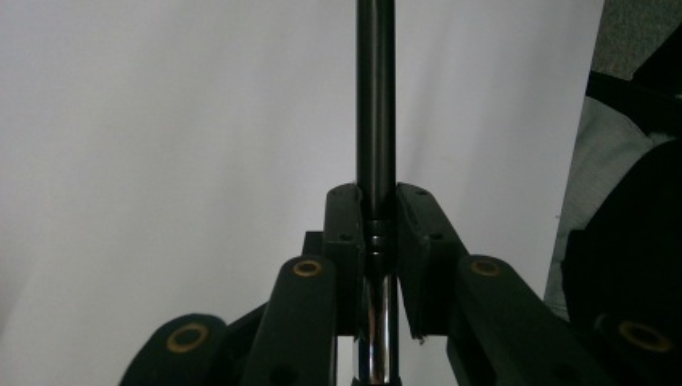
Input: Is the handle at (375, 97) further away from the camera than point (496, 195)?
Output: no
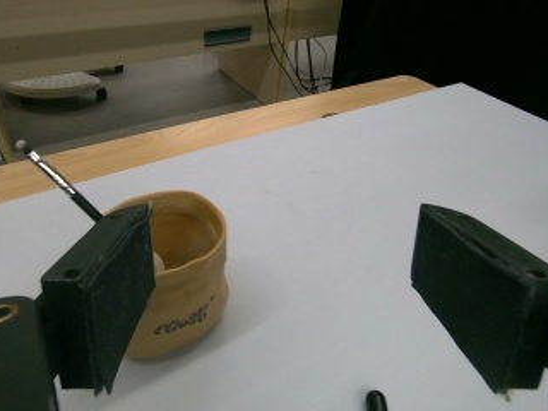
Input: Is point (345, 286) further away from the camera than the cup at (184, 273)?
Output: yes
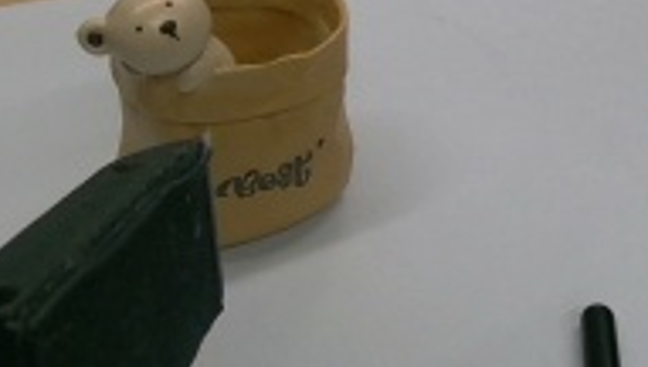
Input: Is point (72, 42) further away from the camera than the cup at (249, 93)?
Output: yes
